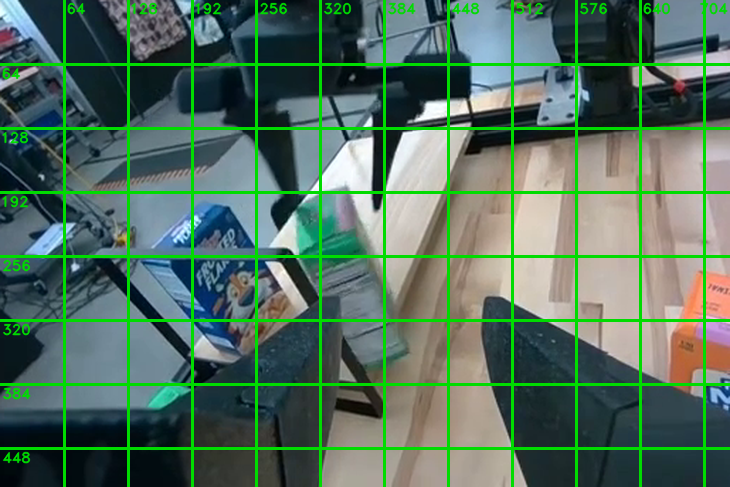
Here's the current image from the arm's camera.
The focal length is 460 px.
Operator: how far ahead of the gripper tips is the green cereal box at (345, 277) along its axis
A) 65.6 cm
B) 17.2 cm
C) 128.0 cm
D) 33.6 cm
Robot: B
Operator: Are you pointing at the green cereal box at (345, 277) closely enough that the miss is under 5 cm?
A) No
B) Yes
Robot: A
